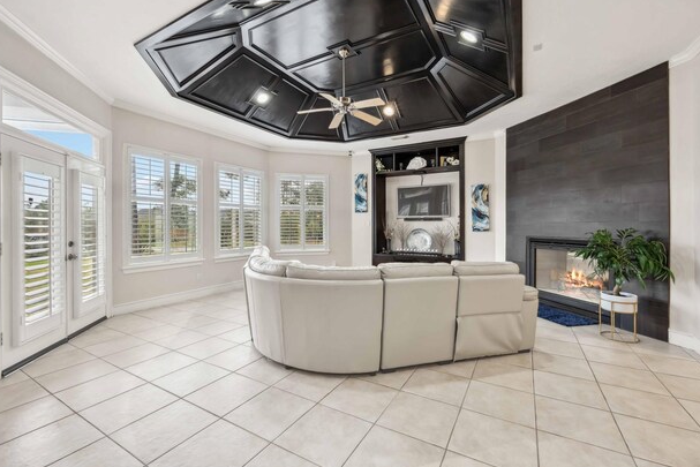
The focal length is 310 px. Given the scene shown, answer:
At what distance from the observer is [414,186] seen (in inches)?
265

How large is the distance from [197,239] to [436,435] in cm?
493

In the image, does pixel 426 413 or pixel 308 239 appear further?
pixel 308 239

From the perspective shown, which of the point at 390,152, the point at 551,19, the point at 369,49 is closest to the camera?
the point at 551,19

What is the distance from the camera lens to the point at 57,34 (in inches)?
115

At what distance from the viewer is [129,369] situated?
2.80 metres

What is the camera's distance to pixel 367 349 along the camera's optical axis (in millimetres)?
2602

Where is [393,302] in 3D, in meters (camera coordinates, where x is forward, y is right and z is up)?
(2.60, 0.37, -0.58)

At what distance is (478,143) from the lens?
231 inches

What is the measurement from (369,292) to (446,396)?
3.14 feet

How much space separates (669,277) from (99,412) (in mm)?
5209

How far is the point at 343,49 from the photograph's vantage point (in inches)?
134

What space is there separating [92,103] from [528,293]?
5.58 metres

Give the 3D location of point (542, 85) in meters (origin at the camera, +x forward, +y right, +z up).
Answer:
(3.82, 2.40, 1.84)

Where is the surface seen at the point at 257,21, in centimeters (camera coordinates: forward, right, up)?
(300, -89, 205)

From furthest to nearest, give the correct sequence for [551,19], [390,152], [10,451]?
[390,152]
[551,19]
[10,451]

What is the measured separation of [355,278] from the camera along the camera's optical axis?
101 inches

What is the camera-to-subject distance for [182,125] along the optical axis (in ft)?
16.9

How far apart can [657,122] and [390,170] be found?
428cm

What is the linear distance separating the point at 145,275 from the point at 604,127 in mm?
6687

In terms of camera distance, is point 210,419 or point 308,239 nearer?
point 210,419

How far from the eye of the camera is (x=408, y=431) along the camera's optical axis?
1925mm

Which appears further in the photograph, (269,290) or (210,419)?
(269,290)
